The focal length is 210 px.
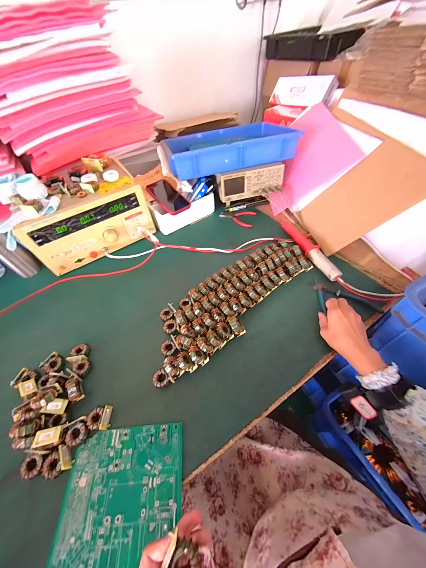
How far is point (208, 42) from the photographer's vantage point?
3.107 feet

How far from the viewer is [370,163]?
1.801 feet

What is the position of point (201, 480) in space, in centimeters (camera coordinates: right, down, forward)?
(-2.2, 39.0, 41.1)

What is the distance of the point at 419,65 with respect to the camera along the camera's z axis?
49.0 cm

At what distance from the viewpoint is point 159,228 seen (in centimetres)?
68.6

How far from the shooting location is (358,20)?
82.3 centimetres

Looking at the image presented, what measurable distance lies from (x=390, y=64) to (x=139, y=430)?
3.332 ft

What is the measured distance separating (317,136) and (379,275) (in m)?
0.499

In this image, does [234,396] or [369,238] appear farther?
[369,238]

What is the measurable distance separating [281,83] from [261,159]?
57.3 cm

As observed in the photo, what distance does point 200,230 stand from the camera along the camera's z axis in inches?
27.13

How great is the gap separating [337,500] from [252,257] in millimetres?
493

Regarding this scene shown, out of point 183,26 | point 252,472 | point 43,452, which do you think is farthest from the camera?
point 183,26

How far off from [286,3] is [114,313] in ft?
5.780

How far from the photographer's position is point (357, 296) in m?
0.488

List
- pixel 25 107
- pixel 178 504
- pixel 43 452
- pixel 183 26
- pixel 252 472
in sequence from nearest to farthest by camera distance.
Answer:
pixel 178 504 < pixel 43 452 < pixel 252 472 < pixel 25 107 < pixel 183 26

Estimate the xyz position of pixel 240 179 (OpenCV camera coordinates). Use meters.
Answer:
(0.088, -0.333, 0.658)

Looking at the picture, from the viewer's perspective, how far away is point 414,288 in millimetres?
355

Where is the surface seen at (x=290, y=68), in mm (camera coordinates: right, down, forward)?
(361, -1002, 964)

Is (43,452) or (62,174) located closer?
(43,452)

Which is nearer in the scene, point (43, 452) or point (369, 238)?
point (43, 452)

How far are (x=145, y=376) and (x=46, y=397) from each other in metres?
0.163

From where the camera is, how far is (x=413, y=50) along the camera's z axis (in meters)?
0.485
